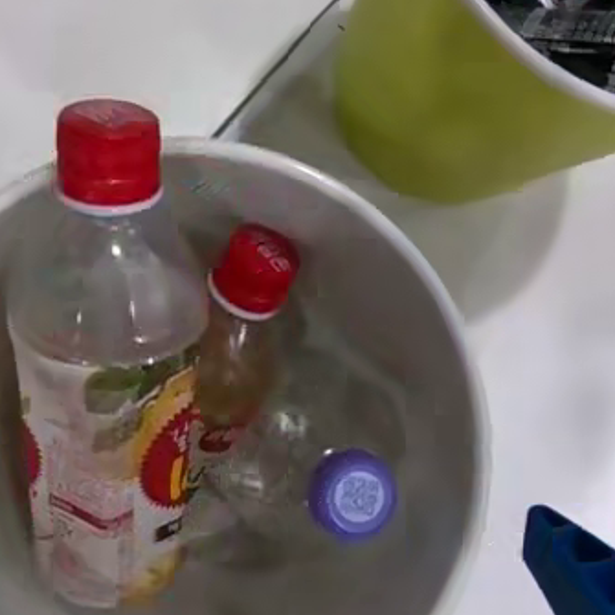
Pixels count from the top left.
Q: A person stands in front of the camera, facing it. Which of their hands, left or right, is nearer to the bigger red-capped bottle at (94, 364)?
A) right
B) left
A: A
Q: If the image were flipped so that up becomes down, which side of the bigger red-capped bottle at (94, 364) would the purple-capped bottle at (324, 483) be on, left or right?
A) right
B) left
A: A
